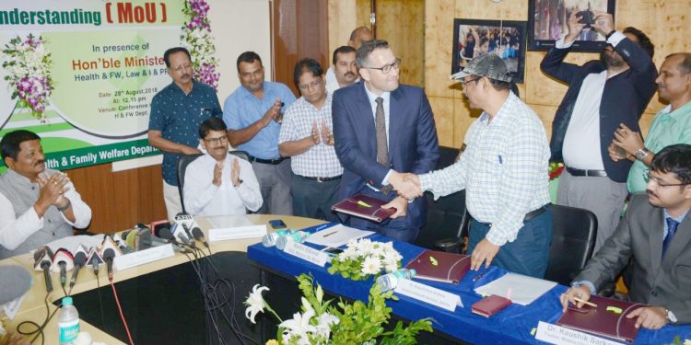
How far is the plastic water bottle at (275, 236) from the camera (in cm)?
344.5
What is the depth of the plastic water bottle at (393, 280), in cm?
283.4
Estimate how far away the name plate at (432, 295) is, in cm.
272.5
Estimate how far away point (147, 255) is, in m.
3.31
